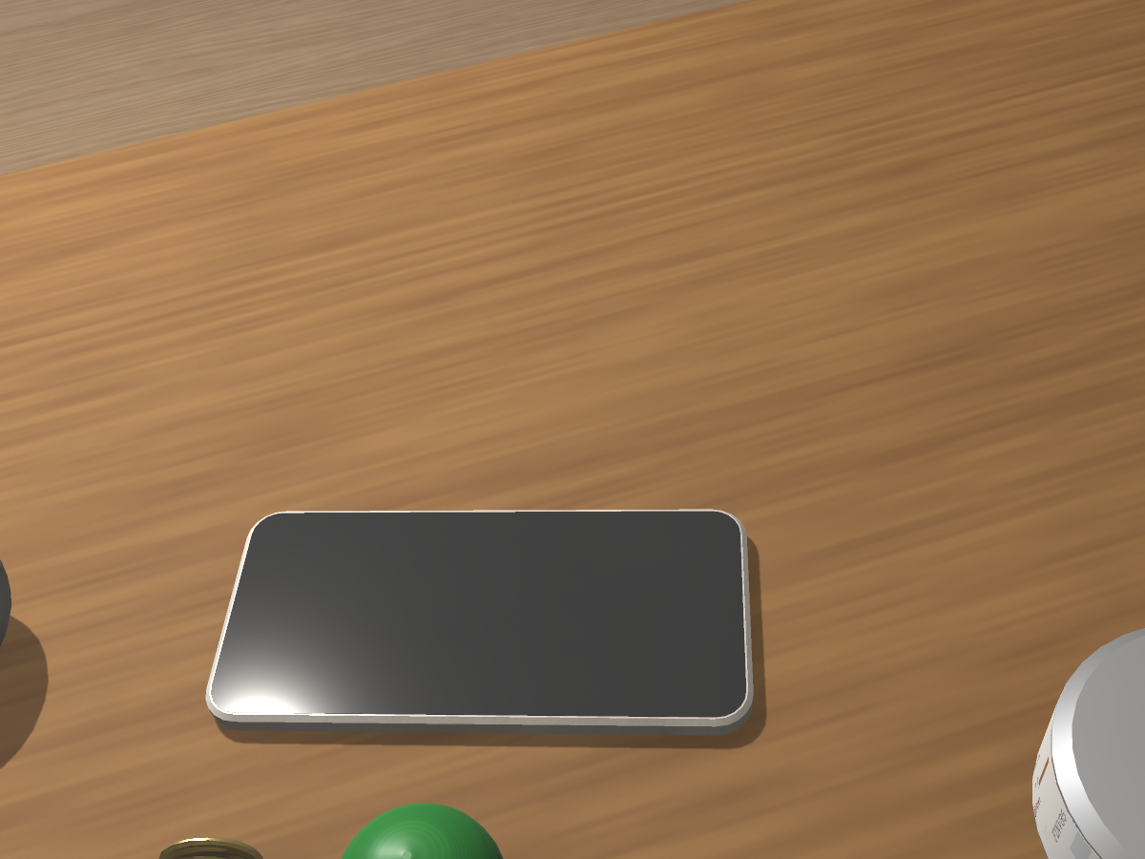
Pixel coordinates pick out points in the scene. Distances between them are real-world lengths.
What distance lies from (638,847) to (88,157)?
395mm

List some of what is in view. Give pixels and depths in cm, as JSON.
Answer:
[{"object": "phone", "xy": [489, 623], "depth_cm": 39.4}]

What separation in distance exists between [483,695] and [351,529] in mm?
76

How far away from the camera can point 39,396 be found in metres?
0.484

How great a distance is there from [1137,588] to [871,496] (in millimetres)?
82

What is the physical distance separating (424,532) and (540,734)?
3.05 inches

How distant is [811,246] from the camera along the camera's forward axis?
507 millimetres

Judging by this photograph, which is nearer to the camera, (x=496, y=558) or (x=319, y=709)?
(x=319, y=709)

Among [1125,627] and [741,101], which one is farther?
[741,101]

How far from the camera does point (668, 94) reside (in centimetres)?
58.0

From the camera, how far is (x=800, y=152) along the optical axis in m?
0.546

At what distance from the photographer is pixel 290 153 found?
0.572 m

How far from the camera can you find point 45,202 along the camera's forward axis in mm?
561

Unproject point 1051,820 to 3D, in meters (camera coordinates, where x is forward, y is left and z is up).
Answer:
(0.332, -0.119, -0.097)

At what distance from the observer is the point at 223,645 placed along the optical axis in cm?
39.6

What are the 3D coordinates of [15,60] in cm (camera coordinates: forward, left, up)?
(184.6, 76.7, 50.8)

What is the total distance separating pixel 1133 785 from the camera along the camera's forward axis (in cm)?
31.8

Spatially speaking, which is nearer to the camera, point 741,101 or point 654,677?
point 654,677
